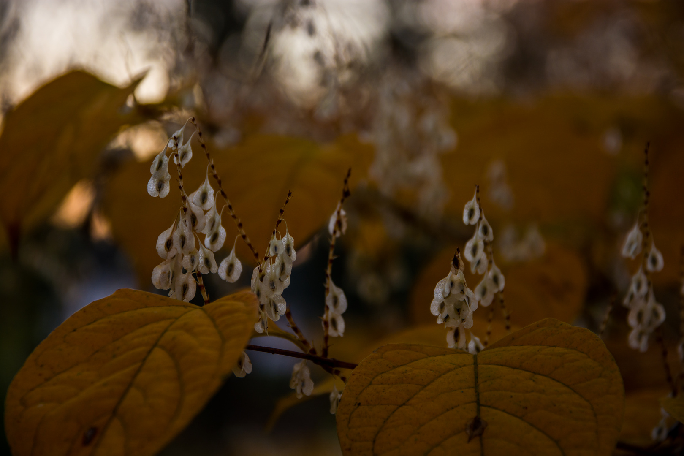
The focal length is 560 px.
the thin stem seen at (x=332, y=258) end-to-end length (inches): 2.0
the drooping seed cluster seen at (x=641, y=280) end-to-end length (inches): 2.3
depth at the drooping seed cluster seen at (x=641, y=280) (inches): 6.4
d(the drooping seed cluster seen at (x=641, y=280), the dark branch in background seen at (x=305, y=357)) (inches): 3.9
